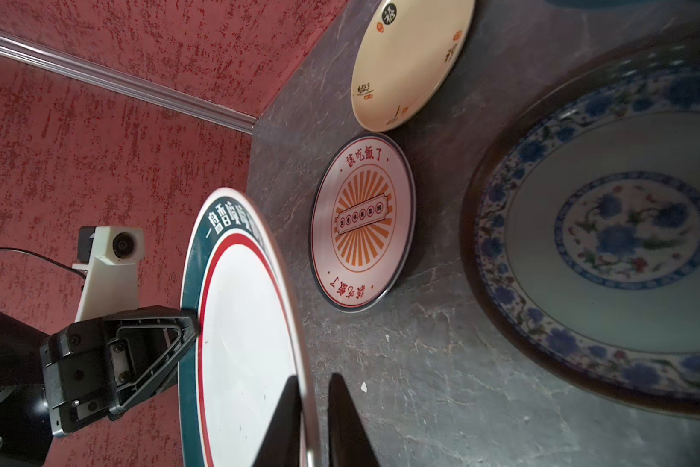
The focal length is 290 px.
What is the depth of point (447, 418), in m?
0.210
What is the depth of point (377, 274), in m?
0.283
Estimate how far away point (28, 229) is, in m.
0.600
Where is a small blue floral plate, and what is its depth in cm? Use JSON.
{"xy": [592, 222], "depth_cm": 15.2}
